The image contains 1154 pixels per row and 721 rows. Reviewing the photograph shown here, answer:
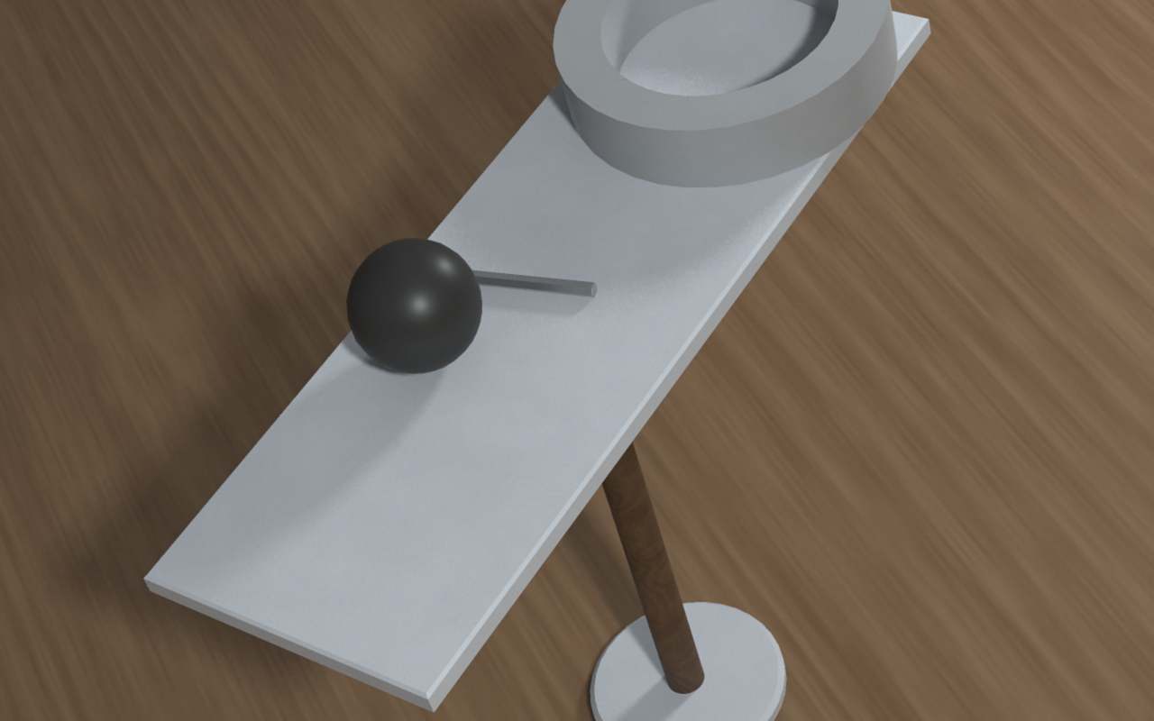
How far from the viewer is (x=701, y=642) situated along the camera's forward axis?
0.91 meters

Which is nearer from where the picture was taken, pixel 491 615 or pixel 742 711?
pixel 491 615

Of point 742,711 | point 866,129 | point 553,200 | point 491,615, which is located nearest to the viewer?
point 491,615

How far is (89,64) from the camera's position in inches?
49.15

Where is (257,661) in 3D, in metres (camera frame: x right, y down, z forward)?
(-0.123, 0.116, 0.962)

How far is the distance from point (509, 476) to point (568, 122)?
5.84 inches

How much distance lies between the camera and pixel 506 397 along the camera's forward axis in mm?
727

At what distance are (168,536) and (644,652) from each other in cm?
22.0

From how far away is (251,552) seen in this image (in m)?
0.71

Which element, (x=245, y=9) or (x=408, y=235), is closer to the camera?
(x=408, y=235)

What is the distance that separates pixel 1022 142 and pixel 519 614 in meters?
0.31

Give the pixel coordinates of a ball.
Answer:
(414,305)

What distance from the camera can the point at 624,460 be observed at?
2.647 ft

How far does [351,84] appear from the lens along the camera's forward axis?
3.910ft

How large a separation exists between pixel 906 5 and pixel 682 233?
421 millimetres

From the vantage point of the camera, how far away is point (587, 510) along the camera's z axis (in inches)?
38.49

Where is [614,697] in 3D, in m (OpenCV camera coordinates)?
(0.014, 0.122, 0.904)

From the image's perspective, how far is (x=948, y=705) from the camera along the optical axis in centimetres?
88.0
